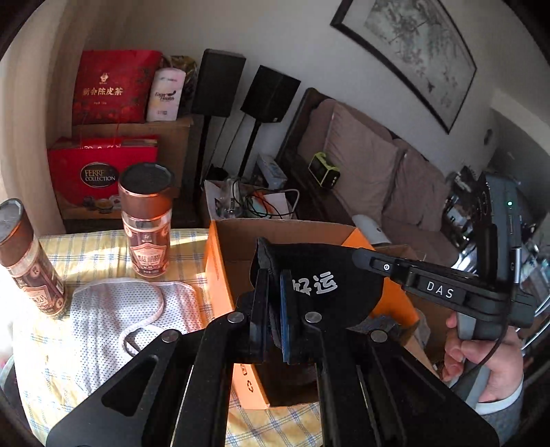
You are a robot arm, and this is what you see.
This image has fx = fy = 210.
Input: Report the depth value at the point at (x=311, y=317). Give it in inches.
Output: approximately 3.1 inches
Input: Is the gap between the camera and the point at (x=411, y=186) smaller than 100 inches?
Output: yes
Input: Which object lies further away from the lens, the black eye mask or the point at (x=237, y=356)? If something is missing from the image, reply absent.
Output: the black eye mask
